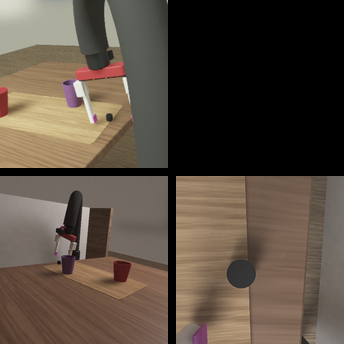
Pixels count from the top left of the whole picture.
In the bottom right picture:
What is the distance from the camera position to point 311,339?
964 millimetres

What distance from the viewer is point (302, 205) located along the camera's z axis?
17.4cm

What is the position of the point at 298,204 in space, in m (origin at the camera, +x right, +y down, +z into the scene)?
(0.028, -0.041, 0.173)

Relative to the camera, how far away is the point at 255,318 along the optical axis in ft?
0.558

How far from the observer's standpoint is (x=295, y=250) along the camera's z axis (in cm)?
17.3

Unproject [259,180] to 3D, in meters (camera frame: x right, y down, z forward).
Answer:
(0.000, -0.056, 0.170)

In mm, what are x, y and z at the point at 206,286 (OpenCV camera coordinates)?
(-36, 18, 164)

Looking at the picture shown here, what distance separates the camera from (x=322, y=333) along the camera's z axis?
90.2 cm

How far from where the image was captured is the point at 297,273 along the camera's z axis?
0.173 m

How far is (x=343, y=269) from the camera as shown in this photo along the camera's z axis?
76.5 centimetres

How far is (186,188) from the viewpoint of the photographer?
0.535ft

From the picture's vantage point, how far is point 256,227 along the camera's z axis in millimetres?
170
